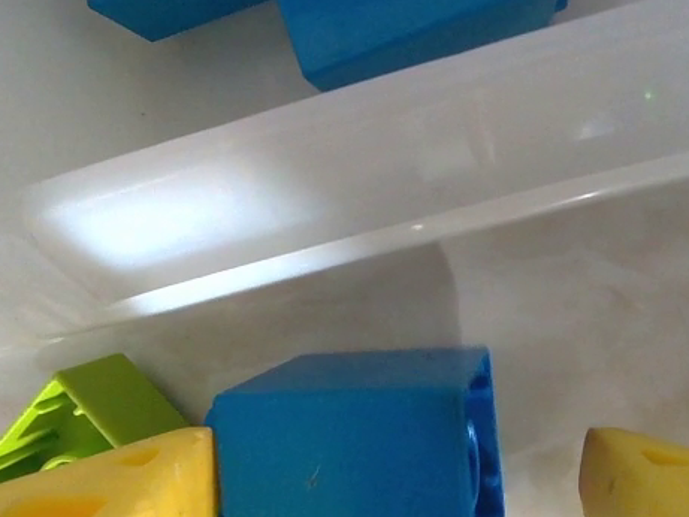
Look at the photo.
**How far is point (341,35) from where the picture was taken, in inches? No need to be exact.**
~3 in

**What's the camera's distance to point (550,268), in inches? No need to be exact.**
~4 in

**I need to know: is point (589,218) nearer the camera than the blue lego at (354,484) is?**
no

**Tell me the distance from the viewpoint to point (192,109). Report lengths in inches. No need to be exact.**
~5 in

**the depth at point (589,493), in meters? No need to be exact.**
~0.09 m

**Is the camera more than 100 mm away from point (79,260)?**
no

